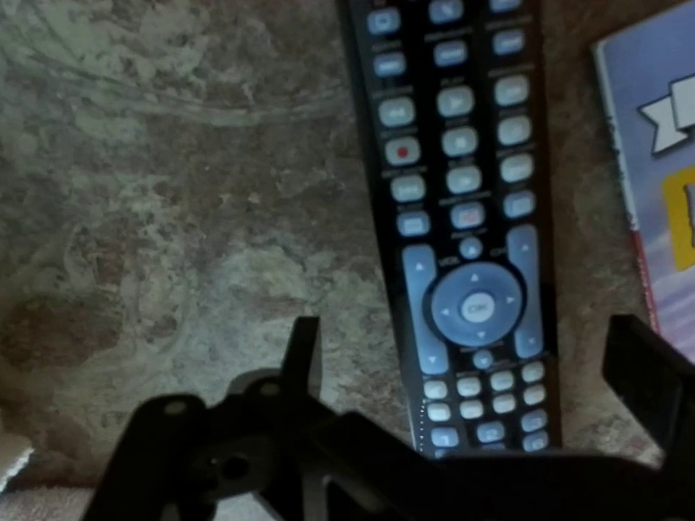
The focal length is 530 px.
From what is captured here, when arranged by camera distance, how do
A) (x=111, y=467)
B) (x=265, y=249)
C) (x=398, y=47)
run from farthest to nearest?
(x=265, y=249) > (x=398, y=47) > (x=111, y=467)

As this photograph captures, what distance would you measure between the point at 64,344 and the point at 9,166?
0.190 ft

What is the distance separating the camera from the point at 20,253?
0.163m

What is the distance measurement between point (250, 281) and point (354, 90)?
0.070 meters

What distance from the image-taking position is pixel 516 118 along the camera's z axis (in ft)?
0.413

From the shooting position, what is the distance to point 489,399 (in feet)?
0.510

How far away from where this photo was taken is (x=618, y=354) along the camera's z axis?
14.8 centimetres

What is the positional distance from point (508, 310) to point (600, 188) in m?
0.051

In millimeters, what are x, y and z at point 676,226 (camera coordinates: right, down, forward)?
(102, -11, 161)

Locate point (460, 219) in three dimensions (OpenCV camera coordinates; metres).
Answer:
(0.028, -0.010, 0.133)

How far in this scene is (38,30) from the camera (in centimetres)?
14.1

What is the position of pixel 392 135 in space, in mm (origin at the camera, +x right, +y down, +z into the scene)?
(11, -30, 127)

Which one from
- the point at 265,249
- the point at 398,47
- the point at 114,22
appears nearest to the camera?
the point at 398,47

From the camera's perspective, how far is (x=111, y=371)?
18.0cm

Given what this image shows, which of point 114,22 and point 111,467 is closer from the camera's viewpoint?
point 111,467

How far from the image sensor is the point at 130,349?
6.95 inches

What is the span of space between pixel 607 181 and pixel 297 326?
0.337 feet

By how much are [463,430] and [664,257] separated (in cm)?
8.4

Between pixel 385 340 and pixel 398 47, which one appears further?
pixel 385 340

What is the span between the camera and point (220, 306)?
171mm

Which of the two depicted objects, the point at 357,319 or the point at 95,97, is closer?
the point at 95,97

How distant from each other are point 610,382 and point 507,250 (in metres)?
0.055

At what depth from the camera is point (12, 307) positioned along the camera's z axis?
17.0 cm
